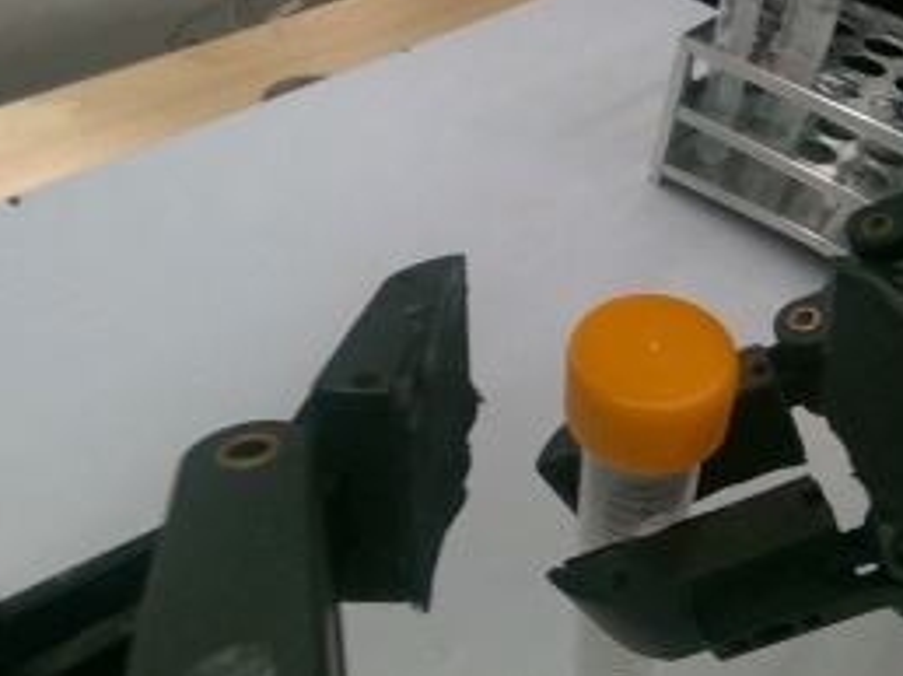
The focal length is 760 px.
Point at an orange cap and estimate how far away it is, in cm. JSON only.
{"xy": [649, 362], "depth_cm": 9.0}
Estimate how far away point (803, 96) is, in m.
0.286
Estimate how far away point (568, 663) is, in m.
0.199
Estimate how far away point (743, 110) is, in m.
0.321
